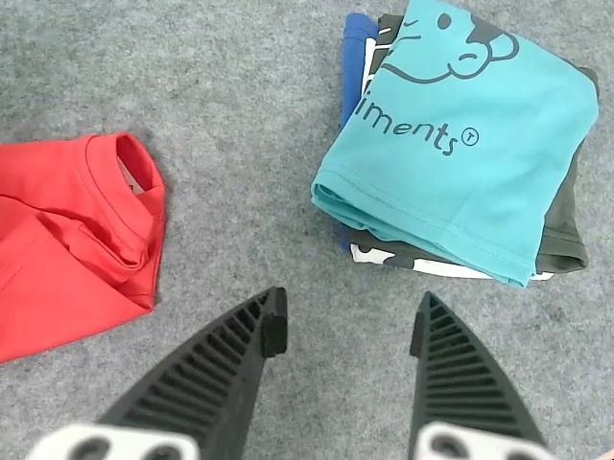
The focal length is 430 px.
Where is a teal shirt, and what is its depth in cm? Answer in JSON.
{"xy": [461, 144], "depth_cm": 27.3}
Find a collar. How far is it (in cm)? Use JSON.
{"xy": [134, 168], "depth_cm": 27.9}
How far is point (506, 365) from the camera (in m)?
0.311
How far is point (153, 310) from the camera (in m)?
0.274
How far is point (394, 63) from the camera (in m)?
0.279
